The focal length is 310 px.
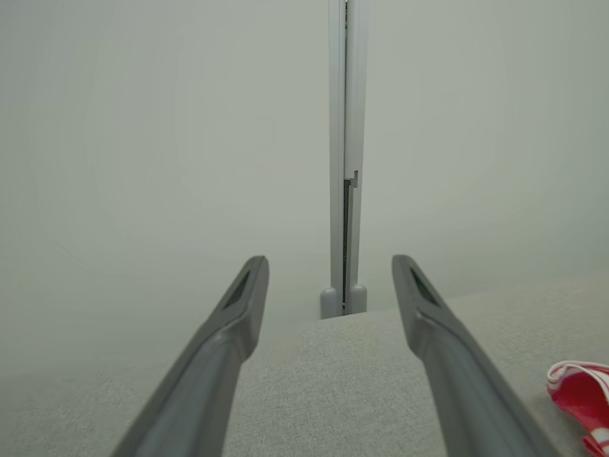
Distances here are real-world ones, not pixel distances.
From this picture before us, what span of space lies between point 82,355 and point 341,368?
0.617m

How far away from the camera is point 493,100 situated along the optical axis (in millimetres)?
646

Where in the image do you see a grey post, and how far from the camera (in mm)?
(344, 159), 643 mm

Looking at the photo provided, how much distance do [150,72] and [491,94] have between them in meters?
0.673

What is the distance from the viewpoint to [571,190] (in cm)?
74.6

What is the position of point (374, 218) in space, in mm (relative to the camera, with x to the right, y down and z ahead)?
(160, -23, 685)

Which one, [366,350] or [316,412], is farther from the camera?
[366,350]

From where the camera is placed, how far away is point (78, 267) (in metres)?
0.607

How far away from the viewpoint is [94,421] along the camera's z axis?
0.859ft

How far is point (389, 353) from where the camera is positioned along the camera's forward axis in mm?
305

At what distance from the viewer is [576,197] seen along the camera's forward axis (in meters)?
0.754

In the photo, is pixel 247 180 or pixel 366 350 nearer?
pixel 366 350

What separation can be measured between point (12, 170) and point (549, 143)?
1.099 m

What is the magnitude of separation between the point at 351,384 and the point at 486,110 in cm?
66.4

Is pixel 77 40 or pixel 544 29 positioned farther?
pixel 544 29

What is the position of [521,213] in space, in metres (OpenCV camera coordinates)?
(0.562, -0.041, 0.740)

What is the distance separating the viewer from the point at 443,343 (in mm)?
70

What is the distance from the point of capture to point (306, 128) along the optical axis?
0.611 metres
